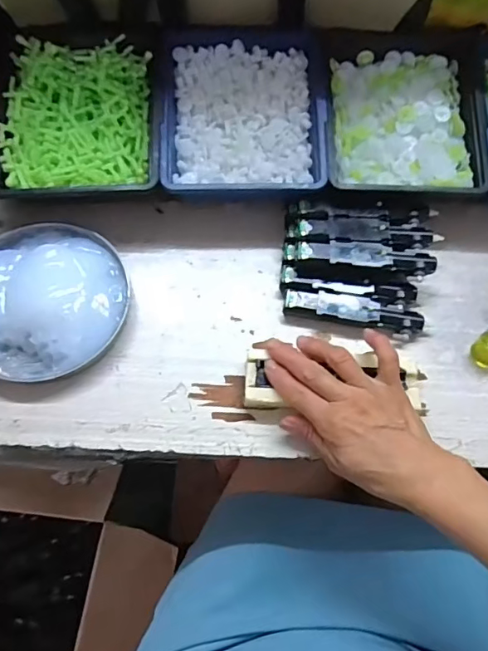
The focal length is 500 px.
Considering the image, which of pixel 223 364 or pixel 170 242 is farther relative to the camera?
pixel 170 242

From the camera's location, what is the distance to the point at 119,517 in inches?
34.01

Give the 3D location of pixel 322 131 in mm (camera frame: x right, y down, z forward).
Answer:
(70, -173, 445)

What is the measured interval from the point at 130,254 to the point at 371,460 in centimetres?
27.8

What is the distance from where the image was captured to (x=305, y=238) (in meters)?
0.433

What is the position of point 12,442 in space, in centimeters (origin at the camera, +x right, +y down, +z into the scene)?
(-18.2, 9.2, 39.1)

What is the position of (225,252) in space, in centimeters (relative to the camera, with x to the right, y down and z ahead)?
(-1.8, -6.8, 46.8)

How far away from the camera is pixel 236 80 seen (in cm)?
46.7

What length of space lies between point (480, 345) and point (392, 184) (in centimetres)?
16.0

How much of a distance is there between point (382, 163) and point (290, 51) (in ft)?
0.453

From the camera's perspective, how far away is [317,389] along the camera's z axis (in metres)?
0.367

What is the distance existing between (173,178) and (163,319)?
12.5 cm

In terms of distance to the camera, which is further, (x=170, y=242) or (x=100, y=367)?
(x=170, y=242)

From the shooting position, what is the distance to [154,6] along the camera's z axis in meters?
0.432

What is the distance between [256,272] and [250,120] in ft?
0.467

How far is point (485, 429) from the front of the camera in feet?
1.344

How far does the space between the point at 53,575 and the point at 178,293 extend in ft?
2.133

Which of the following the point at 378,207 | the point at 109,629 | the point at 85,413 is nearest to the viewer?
the point at 85,413

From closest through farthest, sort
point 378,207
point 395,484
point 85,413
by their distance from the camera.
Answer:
point 395,484, point 85,413, point 378,207

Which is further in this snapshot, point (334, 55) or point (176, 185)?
point (334, 55)

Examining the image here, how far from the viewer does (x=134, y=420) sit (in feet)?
1.318

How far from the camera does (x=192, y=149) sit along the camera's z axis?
45.4cm

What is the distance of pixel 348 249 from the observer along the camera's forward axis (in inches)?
16.80
